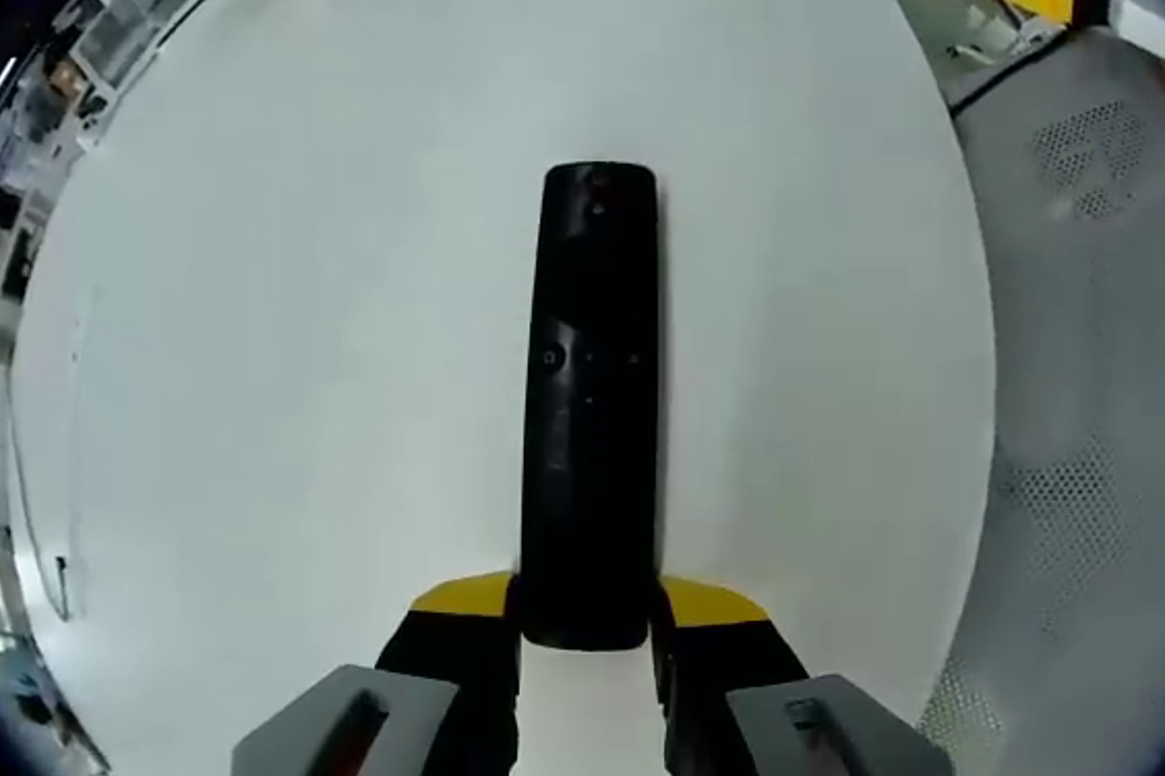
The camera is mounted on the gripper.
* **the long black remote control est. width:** 35 mm
